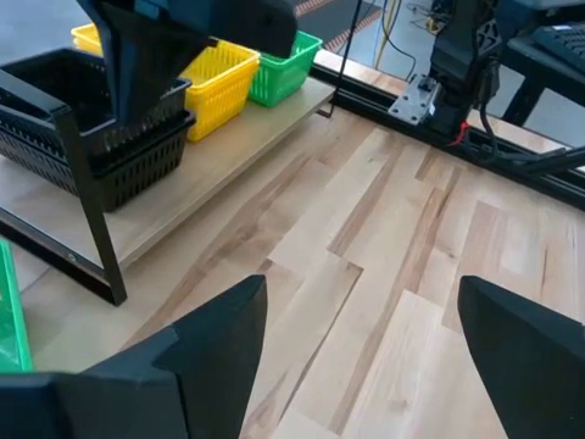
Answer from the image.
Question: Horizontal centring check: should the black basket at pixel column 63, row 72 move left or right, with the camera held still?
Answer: right

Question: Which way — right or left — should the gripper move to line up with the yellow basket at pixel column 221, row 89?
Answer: left

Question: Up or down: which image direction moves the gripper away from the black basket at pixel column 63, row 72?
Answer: down

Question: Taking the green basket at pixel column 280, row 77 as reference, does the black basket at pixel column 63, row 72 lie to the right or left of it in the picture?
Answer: left

